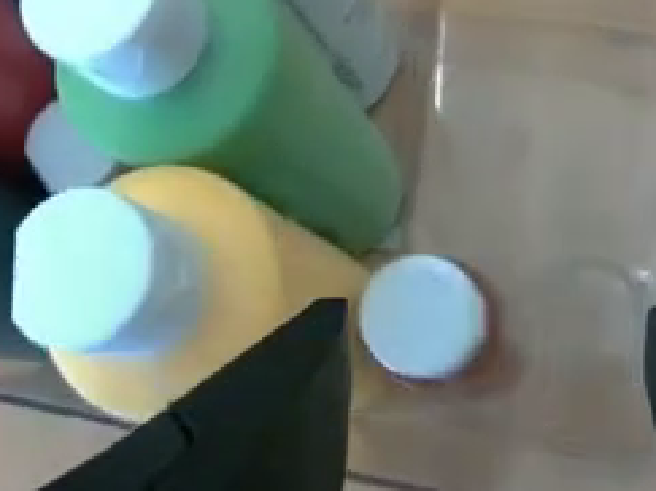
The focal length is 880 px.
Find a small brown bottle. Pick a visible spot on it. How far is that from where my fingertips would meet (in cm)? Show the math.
Where the fingertips would meet: pixel (501, 339), depth ≈ 11.0 cm
Small brown bottle: pixel (419, 319), depth ≈ 19.4 cm
Forward = object depth - fingertip depth = 19.4 - 11.0 = 8.4 cm
Right of the fingertips ≈ -1.0 cm
Down from the fingertips ≈ 1.1 cm
Straight-line distance = √(forward² + right² + down²) = √(8.4² + (-1.0)² + 1.1²) = 8.5 cm
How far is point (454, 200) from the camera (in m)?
0.306
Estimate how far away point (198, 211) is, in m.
0.165
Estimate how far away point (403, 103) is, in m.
0.317
